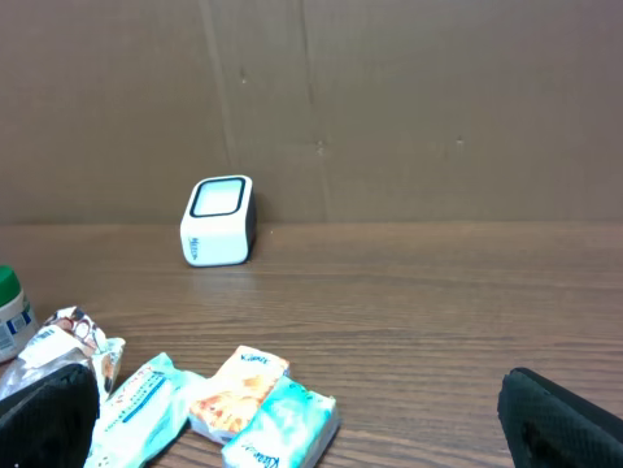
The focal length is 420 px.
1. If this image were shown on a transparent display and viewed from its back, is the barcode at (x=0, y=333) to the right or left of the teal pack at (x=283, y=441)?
right
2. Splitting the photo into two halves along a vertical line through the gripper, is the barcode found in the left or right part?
left
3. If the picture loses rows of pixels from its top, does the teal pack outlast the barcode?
yes
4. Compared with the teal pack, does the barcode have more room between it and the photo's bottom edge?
yes
